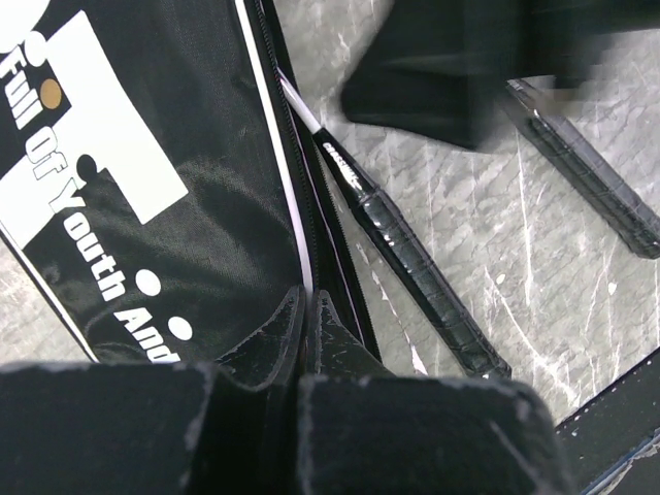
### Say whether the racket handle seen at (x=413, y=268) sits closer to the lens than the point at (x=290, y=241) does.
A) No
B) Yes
A)

